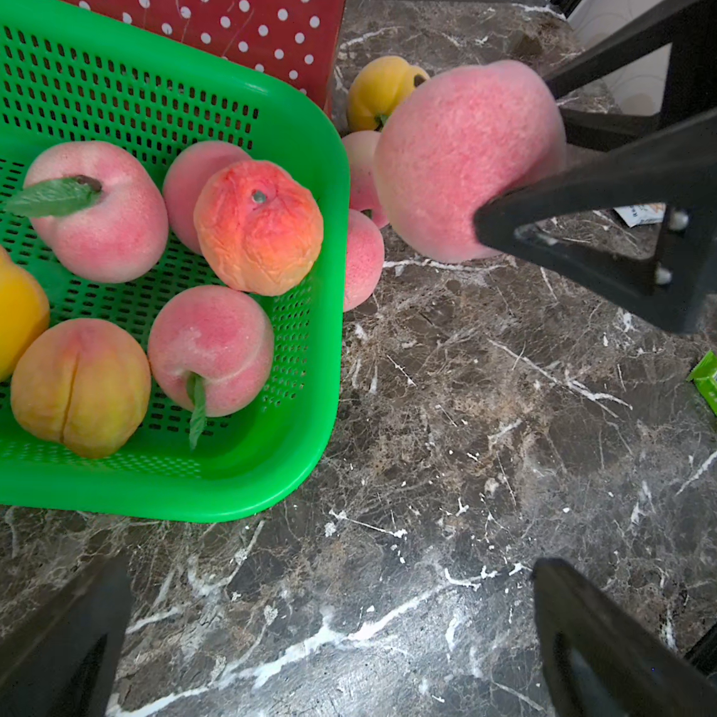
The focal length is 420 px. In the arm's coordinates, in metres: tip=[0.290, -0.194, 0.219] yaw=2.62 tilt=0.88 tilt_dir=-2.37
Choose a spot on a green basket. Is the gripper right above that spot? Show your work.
Green basket: pixel (317, 354)
Spot straight below the gripper: (230, 534)
Error right in the picture ~ 0.032 m
Error up in the picture ~ 0.091 m
Picture right, in the arm's axes = (cos(yaw), sin(yaw)) = (cos(2.62), sin(2.62)) = (-0.867, 0.498)
Picture up, in the arm's axes = (-sin(yaw), cos(yaw)) = (-0.498, -0.867)
Move = error right * picture right + error up * picture up = 0.032 * (-0.867, 0.498) + 0.091 * (-0.498, -0.867) = (-0.073, -0.063) m
Goal = tip + move = (0.290, -0.194) + (-0.073, -0.063) = (0.217, -0.257) m
Length of the move = sqrt((-0.073)**2 + (-0.063)**2) = 0.096 m
Lined up (within 0.02 m)? 0.096 >= 0.02, so no
